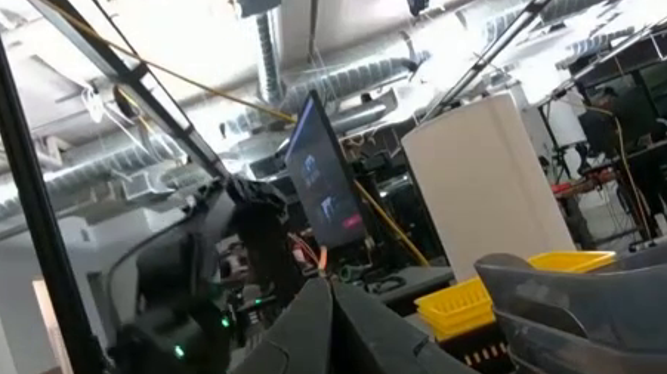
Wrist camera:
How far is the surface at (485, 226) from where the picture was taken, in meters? 0.644 meters
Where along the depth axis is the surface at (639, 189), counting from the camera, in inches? 148.9 inches
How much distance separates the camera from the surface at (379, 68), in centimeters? 435.7 centimeters
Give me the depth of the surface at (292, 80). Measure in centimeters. 416.2 centimeters
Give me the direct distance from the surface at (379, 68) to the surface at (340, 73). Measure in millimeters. 366 millimeters
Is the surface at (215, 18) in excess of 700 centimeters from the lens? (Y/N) N
